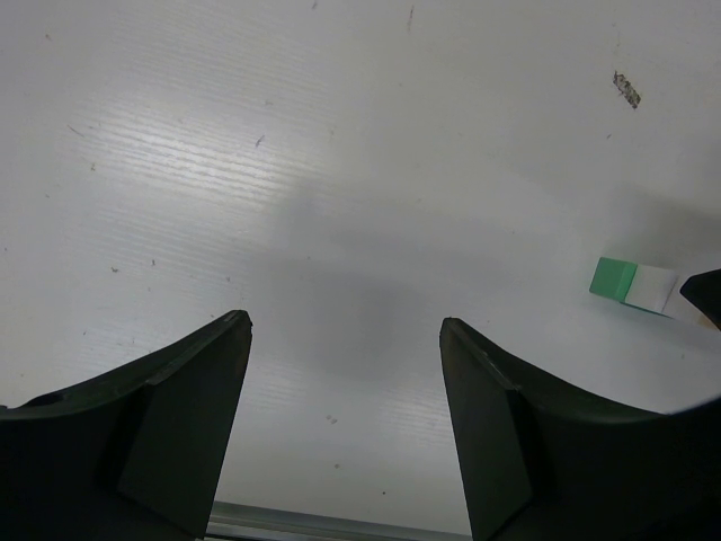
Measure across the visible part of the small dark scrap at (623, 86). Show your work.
Actual size ≈ 3.2 cm
Opposite edges: (613, 73), (638, 105)
Size in pixels = sqrt((638 - 613)^2 + (105 - 73)^2) = 41 px
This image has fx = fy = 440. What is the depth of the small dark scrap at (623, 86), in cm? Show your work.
Depth = focal length * actual size / size in pixels = 440 * 3.2 / 41 = 34.3 cm
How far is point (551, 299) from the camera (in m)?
0.35
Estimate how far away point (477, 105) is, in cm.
31.7
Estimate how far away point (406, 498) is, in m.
0.36
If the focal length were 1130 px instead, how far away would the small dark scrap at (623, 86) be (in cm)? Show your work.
Depth = focal length * actual size / size in pixels = 1130 * 3.2 / 41 = 88.2 cm
